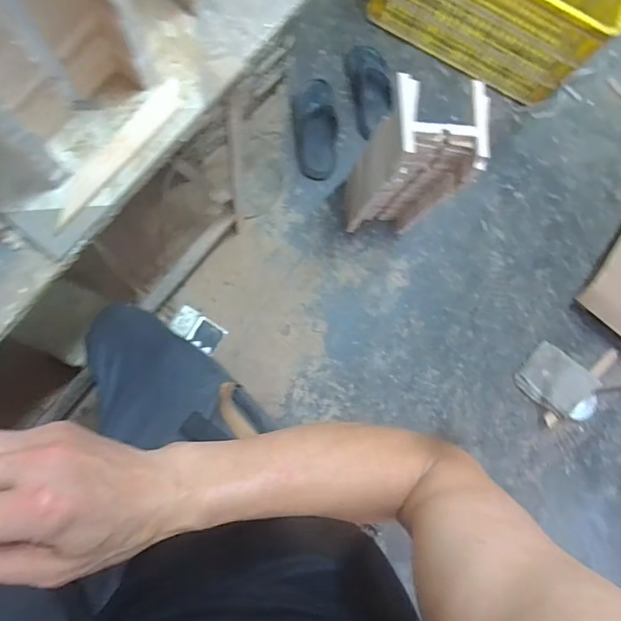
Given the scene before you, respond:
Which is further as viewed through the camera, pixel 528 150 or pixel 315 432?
pixel 528 150

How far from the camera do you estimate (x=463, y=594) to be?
244 millimetres

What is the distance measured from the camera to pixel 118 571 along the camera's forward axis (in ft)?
1.525

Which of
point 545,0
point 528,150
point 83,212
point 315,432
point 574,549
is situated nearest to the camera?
point 315,432

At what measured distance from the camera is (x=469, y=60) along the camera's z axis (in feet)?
4.220

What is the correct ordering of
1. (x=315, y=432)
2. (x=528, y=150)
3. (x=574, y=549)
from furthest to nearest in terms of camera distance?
(x=528, y=150), (x=574, y=549), (x=315, y=432)

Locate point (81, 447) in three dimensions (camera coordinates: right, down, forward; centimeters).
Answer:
(-14.1, 8.4, 27.5)

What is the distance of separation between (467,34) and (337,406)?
106.8cm

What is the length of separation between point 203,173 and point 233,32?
1.848 feet

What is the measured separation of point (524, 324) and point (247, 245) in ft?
2.599

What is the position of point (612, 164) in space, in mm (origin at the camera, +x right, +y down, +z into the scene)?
(912, -443, 1356)

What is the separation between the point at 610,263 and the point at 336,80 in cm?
91.3

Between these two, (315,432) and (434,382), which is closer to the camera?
(315,432)

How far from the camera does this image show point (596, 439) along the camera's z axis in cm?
122.0

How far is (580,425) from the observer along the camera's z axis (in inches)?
47.98

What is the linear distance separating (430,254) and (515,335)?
32.8 centimetres

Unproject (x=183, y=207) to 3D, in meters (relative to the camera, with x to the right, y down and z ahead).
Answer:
(-0.315, -0.256, 1.110)

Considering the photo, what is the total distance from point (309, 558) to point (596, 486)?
113.8cm

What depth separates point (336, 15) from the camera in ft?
4.099

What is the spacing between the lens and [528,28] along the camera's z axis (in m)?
1.137

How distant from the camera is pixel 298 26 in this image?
1.229 m

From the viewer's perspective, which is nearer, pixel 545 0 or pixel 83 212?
pixel 83 212

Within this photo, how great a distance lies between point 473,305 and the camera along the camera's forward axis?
124.4 centimetres
